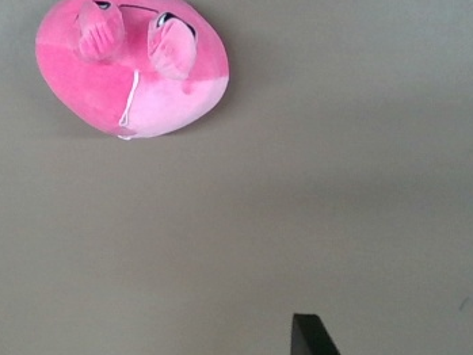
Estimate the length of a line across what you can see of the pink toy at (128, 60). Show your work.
Real size ~ 14.7 cm
Opposite edges: (76, 113), (186, 3)
Size in pixels = sqrt((186 - 76)**2 + (113 - 3)**2) = 156 px
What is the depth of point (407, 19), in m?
0.575
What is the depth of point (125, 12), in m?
0.455
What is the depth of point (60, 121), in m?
0.608
